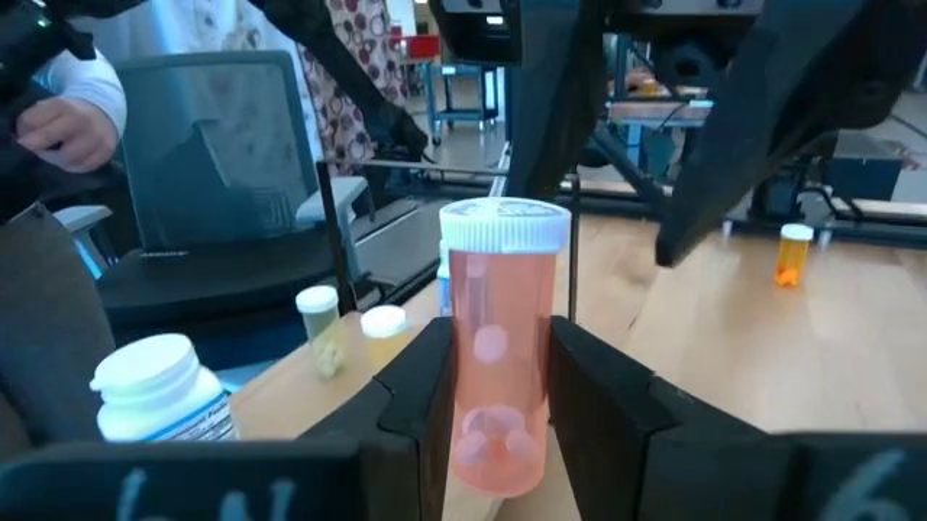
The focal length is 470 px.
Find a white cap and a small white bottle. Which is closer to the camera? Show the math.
White cap: at (490, 225), depth ≈ 9.1 cm
Small white bottle: at (165, 404), depth ≈ 21.4 cm
Depths: 9.1 < 21.4
Answer: white cap
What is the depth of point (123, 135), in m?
1.178
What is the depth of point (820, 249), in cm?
55.8
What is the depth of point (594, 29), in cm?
13.6
